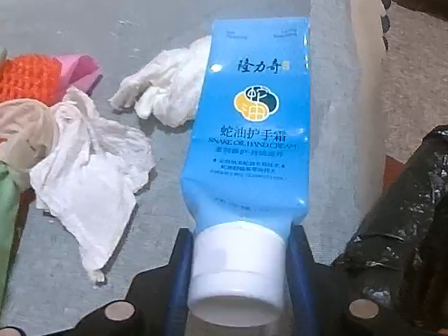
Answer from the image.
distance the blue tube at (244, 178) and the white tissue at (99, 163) Approximately 4 inches.
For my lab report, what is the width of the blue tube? Approximately 2 inches.
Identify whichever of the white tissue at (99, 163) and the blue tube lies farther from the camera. The white tissue.
